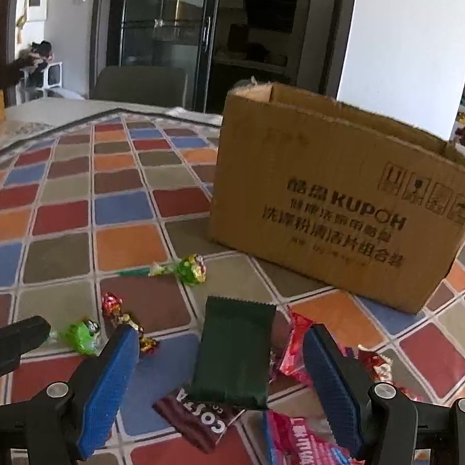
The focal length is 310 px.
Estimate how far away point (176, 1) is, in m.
1.389
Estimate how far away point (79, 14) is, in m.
1.494
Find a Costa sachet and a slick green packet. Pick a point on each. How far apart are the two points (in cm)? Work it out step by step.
Costa sachet: at (199, 422), depth ≈ 16.3 cm
Slick green packet: at (234, 359), depth ≈ 18.8 cm
Gap across the image ≈ 3.9 cm
Depth gap = 18.8 - 16.3 = 2.5 cm
Straight-line distance = √(gap across the image² + depth gap²) = √(3.9² + 2.5²) = 4.6 cm
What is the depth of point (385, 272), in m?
0.246
